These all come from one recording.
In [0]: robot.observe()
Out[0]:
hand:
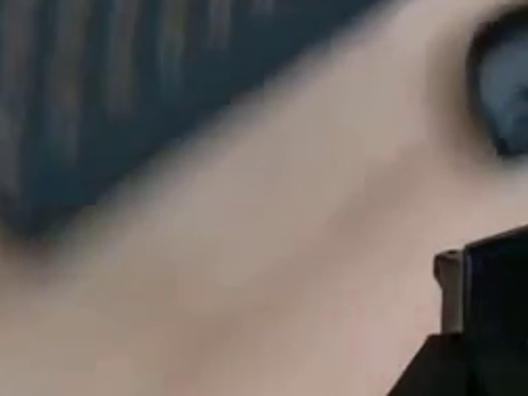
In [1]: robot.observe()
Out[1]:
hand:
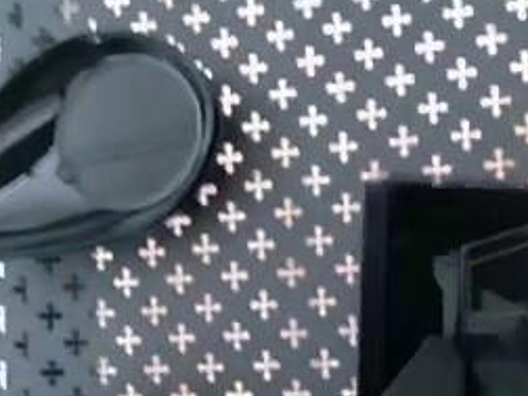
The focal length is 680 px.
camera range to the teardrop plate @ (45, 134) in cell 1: 19.1 centimeters
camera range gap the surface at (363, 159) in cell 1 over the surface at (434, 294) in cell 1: 2.9 centimeters
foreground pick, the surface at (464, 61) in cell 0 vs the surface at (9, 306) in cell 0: The surface at (9, 306) in cell 0
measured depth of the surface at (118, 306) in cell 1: 19.8 centimeters
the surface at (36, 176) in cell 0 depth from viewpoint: 16.8 centimeters
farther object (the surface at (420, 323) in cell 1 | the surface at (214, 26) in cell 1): The surface at (214, 26) in cell 1
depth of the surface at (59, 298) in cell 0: 29.6 centimeters
